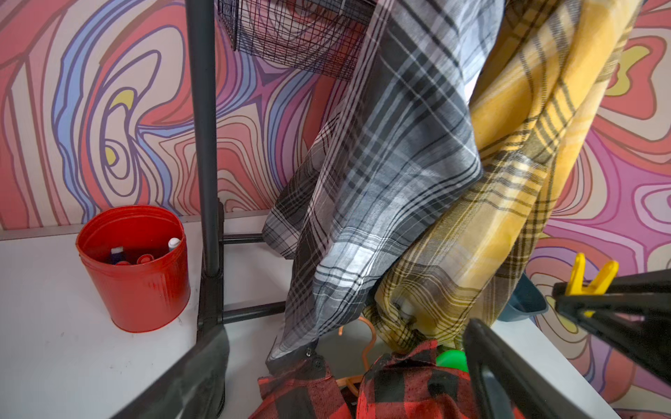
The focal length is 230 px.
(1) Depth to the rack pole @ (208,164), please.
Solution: 282mm.
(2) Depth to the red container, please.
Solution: 306mm.
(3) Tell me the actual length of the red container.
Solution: 177mm.
